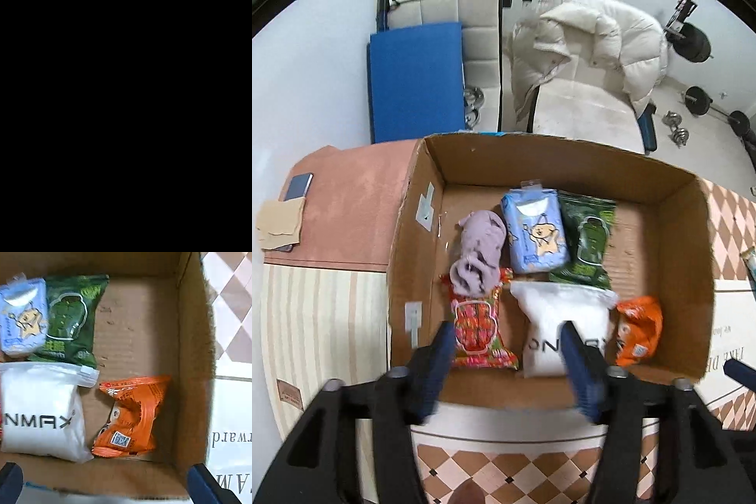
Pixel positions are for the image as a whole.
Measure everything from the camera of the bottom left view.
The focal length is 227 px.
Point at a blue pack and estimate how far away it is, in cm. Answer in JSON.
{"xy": [24, 320], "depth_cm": 26.3}
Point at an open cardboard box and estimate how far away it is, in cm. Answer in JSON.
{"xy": [194, 331], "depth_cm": 19.0}
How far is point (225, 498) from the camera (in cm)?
7.4
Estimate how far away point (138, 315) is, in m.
0.263
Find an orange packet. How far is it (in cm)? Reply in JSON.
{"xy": [133, 415], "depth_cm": 22.7}
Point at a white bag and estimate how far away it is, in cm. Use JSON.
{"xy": [42, 411], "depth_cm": 22.0}
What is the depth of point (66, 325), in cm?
23.3
